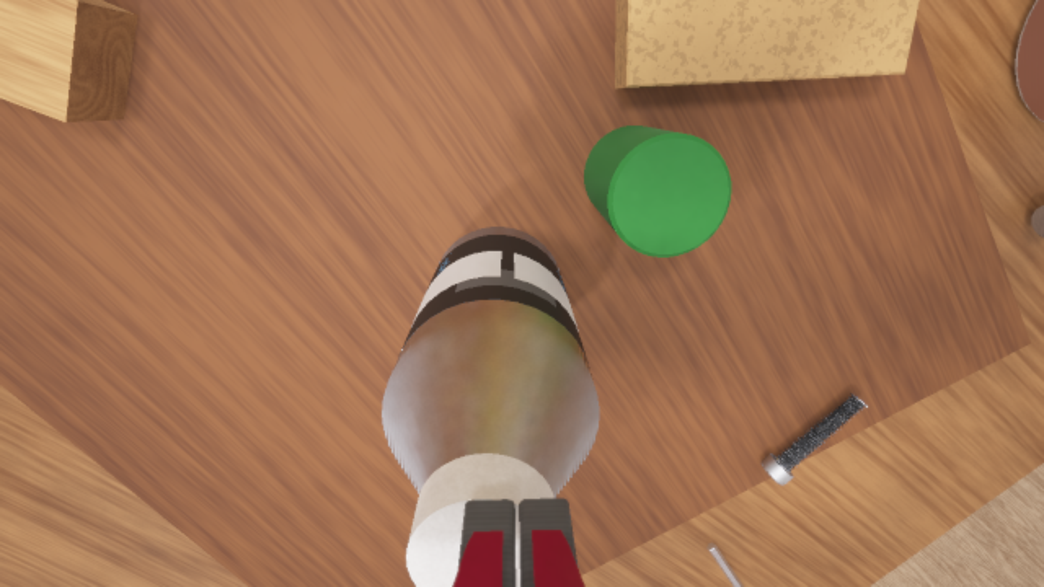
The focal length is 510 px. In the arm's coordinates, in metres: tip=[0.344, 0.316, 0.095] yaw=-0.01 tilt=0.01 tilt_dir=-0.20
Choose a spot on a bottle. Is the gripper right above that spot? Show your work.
Bottle: pixel (488, 392)
Where the gripper would land: (515, 430)
Offset right in the image ≈ -0.006 m
Offset up in the image ≈ 0.005 m
Image right, in the arm's axes = (cos(yaw), sin(yaw)) = (cos(-0.01), sin(-0.01)) = (1.000, -0.010)
Image up, in the arm's axes = (-sin(yaw), cos(yaw)) = (0.010, 1.000)
Move = offset right × image right + offset up × image up = -0.006 × (1.000, -0.010) + 0.005 × (0.010, 1.000) = (-0.006, 0.005) m
New position = tip + move = (0.344, 0.316) + (-0.006, 0.005) = (0.338, 0.321) m
Length of the move = √((-0.006)² + 0.005²) = 0.008 m
Lined up (within 0.02 m)? 0.008 < 0.02, so yes
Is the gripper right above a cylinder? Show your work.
Cylinder: pixel (658, 188)
Where the gripper would land: (515, 430)
Offset right in the image ≈ 0.049 m
Offset up in the image ≈ 0.041 m
Image right, in the arm's axes = (cos(yaw), sin(yaw)) = (cos(-0.01), sin(-0.01)) = (1.000, -0.010)
Image up, in the arm's axes = (-sin(yaw), cos(yaw)) = (0.010, 1.000)
Move = offset right × image right + offset up × image up = 0.049 × (1.000, -0.010) + 0.041 × (0.010, 1.000) = (0.049, 0.041) m
New position = tip + move = (0.344, 0.316) + (0.049, 0.041) = (0.393, 0.357) m
Length of the move = √(0.049² + 0.041²) = 0.064 m
Lined up (within 0.02 m)? 0.064 ≥ 0.02, so no
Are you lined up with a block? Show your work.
Block: pixel (66, 57)
Where the gripper would land: (515, 430)
Offset right in the image ≈ -0.152 m
Offset up in the image ≈ 0.084 m
Image right, in the arm's axes = (cos(yaw), sin(yaw)) = (cos(-0.01), sin(-0.01)) = (1.000, -0.010)
Image up, in the arm's axes = (-sin(yaw), cos(yaw)) = (0.010, 1.000)
Move = offset right × image right + offset up × image up = -0.152 × (1.000, -0.010) + 0.084 × (0.010, 1.000) = (-0.151, 0.086) m
New position = tip + move = (0.344, 0.316) + (-0.151, 0.086) = (0.193, 0.402) m
Length of the move = √((-0.151)² + 0.086²) = 0.174 m
Lined up (within 0.02 m)? 0.174 ≥ 0.02, so no
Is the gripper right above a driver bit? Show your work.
Driver bit: pixel (723, 564)
Where the gripper would land: (515, 430)
Offset right in the image ≈ 0.123 m
Offset up in the image ≈ -0.191 m
Image right, in the arm's axes = (cos(yaw), sin(yaw)) = (cos(-0.01), sin(-0.01)) = (1.000, -0.010)
Image up, in the arm's axes = (-sin(yaw), cos(yaw)) = (0.010, 1.000)
Move = offset right × image right + offset up × image up = 0.123 × (1.000, -0.010) + (-0.191) × (0.010, 1.000) = (0.121, -0.192) m
New position = tip + move = (0.344, 0.316) + (0.121, -0.192) = (0.465, 0.124) m
Length of the move = √(0.121² + (-0.192)²) = 0.227 m
Lined up (within 0.02 m)? 0.227 ≥ 0.02, so no
